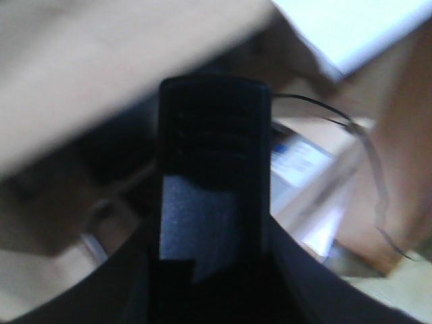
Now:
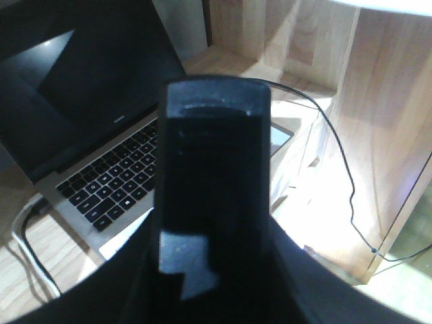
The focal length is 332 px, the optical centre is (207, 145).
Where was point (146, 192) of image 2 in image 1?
hidden
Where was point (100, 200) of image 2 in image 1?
hidden
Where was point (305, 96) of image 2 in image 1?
[341, 114]
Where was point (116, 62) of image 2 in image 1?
hidden
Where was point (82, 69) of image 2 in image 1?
hidden
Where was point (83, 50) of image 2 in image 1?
hidden
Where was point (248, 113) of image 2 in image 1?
moved
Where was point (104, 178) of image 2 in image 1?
hidden
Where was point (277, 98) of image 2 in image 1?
[314, 114]
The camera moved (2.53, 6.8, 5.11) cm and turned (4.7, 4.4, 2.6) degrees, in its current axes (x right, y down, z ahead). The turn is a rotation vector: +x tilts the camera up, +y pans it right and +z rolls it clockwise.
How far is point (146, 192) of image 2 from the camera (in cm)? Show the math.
Same point in image 1: hidden, so can't triangulate
Estimated depth ≈ 44.2 cm
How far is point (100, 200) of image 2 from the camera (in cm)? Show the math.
Same point in image 1: hidden, so can't triangulate
Estimated depth ≈ 44.0 cm
